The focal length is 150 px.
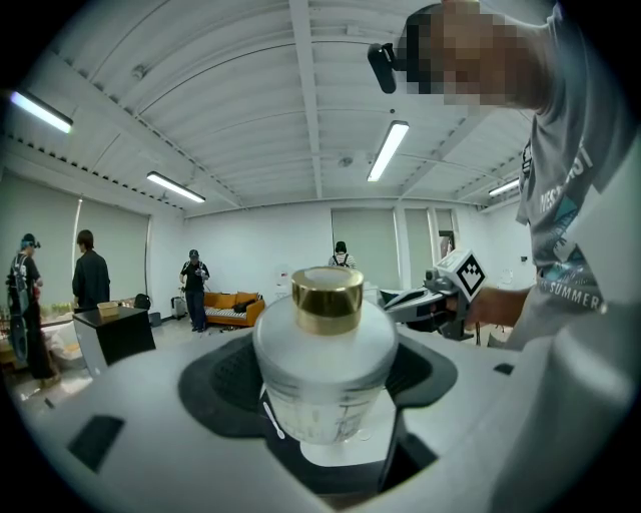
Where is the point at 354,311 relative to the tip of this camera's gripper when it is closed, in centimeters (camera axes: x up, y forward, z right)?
(3.3, -5.5, 0.4)

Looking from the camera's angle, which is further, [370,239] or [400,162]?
[370,239]

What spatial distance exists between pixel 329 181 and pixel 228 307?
331.2cm

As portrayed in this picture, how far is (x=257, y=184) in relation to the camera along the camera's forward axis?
2641mm

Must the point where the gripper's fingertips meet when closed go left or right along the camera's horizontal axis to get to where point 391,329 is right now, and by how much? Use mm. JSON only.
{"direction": "right", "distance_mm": 23}

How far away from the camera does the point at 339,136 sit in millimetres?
1615

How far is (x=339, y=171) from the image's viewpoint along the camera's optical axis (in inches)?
96.16

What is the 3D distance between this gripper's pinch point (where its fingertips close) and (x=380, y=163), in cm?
218.0

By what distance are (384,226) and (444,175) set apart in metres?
1.736

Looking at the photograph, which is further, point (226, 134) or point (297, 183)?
point (297, 183)

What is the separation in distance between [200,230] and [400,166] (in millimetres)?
4709

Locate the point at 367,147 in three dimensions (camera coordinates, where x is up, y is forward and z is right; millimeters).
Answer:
(1552, 1826, 638)

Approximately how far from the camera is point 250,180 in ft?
8.104

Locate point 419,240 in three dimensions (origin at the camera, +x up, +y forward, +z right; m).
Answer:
(0.395, 3.351, 2.396)

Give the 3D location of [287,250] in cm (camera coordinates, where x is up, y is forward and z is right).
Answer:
(13.0, 324.2, -74.3)

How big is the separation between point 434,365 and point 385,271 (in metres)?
3.607

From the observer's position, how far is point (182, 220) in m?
3.193

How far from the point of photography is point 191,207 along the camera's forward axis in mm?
3142

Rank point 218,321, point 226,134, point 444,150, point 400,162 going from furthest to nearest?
point 218,321
point 400,162
point 444,150
point 226,134

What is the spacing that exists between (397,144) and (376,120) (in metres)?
0.396

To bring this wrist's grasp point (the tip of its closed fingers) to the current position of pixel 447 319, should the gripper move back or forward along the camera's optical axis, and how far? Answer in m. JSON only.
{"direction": "forward", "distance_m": 0.101}

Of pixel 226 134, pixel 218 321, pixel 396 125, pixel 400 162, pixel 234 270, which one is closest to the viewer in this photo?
pixel 396 125

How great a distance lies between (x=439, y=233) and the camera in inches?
137.11

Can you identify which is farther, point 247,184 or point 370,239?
point 370,239

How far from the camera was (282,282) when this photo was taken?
2.949 meters

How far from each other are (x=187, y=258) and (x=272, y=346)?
15.513ft

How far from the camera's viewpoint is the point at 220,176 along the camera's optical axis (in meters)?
2.160
